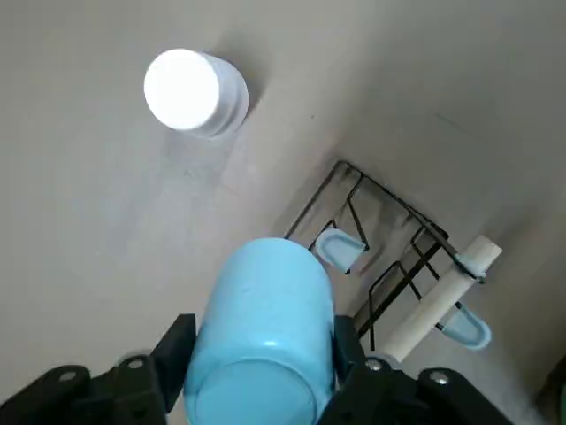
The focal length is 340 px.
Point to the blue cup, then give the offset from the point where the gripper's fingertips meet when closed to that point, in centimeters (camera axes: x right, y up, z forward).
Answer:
(260, 341), offset (0.0, 0.8, -3.7)

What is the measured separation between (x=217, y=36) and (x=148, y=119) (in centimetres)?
10.3

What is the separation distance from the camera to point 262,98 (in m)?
0.327

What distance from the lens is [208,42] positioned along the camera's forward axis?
317 millimetres

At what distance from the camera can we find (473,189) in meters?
0.337

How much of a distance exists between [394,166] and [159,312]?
0.300 m

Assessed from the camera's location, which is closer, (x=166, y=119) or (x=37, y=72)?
(x=166, y=119)

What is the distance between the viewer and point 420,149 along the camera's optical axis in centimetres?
33.1

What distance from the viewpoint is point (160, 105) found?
0.254 m

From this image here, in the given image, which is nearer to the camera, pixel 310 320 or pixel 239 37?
pixel 310 320

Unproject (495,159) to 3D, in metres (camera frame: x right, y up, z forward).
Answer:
(0.204, 0.056, 0.329)

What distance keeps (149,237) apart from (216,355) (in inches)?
10.86

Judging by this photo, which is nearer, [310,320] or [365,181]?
[310,320]

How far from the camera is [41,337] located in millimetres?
401

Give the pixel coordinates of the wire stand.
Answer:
(399, 269)

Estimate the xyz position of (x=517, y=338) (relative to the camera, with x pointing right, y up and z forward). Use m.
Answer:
(0.256, -0.133, 0.373)

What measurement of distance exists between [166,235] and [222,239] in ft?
0.197

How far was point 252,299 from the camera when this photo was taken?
138mm

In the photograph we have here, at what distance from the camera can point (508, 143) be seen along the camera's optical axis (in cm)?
32.5
